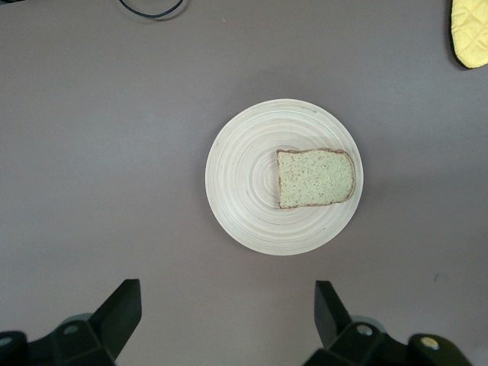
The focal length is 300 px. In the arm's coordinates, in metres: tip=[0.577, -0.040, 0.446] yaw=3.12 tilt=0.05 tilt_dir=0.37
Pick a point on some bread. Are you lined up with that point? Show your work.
Bread: pixel (316, 177)
Where the gripper would land: (251, 193)
Gap right in the image ≈ 0.125 m
Gap up in the image ≈ 0.034 m
Image right, in the arm's axes = (cos(yaw), sin(yaw)) = (cos(3.12), sin(3.12)) = (-1.000, 0.022)
Image up, in the arm's axes = (-sin(yaw), cos(yaw)) = (-0.022, -1.000)
Move = gap right × image right + gap up × image up = 0.125 × (-1.000, 0.022) + 0.034 × (-0.022, -1.000) = (-0.126, -0.031) m
Goal = tip + move = (0.577, -0.040) + (-0.126, -0.031) = (0.451, -0.071) m
Length of the move = √((-0.126)² + (-0.031)²) = 0.130 m
Lined up (within 0.02 m)? 0.130 ≥ 0.02, so no
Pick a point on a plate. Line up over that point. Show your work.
Plate: pixel (241, 171)
Where the gripper would land: (251, 193)
Gap right in the image ≈ -0.019 m
Gap up in the image ≈ 0.046 m
Image right, in the arm's axes = (cos(yaw), sin(yaw)) = (cos(3.12), sin(3.12)) = (-1.000, 0.022)
Image up, in the arm's axes = (-sin(yaw), cos(yaw)) = (-0.022, -1.000)
Move = gap right × image right + gap up × image up = -0.019 × (-1.000, 0.022) + 0.046 × (-0.022, -1.000) = (0.018, -0.046) m
Goal = tip + move = (0.577, -0.040) + (0.018, -0.046) = (0.595, -0.086) m
Length of the move = √(0.018² + (-0.046)²) = 0.049 m
Lined up before the move (within 0.02 m)? 0.049 ≥ 0.02, so no
